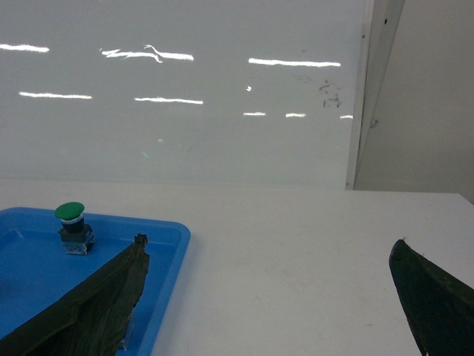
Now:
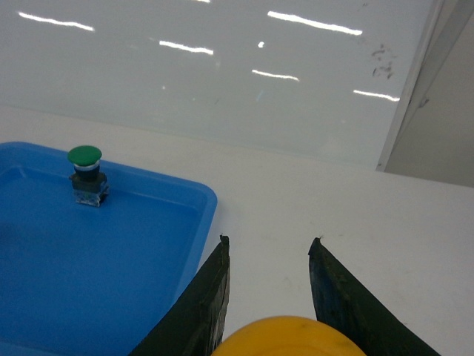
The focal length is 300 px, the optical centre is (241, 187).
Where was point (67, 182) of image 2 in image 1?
[57, 236]
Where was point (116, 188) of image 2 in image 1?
[102, 236]
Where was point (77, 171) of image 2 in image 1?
[64, 225]
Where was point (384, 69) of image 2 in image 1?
[332, 100]
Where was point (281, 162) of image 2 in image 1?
[254, 194]
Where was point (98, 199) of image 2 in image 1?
[85, 247]
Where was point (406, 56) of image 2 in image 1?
[349, 87]
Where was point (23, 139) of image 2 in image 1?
[20, 205]
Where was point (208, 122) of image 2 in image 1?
[185, 167]
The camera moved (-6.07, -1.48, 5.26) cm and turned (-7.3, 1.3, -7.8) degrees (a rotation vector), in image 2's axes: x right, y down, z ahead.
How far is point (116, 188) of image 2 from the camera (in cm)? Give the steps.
In image 1: (102, 236)
Lens distortion: small
Corrected for the turn = (102, 236) rotated by (7.3, -1.3, 7.8) degrees = (92, 178)
Disparity in x = 92 − 116 = -24 px
Pixels from centre = 92 − 241 = -149 px
Depth = (focal length × move right − pixels from centre × move ahead) ÷ disparity = (300 × (-6.07) − (-149) × 5.26) ÷ (-24) = (-1821 − (-783.74)) ÷ (-24) = -1037.26 ÷ (-24) = 43.2 cm
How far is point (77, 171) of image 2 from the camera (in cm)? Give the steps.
In image 1: (64, 225)
Lens distortion: small
Corrected for the turn = (64, 225) rotated by (7.3, -1.3, 7.8) degrees = (54, 162)
Disparity in x = 54 − 77 = -23 px
Pixels from centre = 54 − 241 = -187 px
Depth = (focal length × move right − pixels from centre × move ahead) ÷ disparity = (300 × (-6.07) − (-187) × 5.26) ÷ (-23) = (-1821 − (-983.62)) ÷ (-23) = -837.38 ÷ (-23) = 36.4 cm
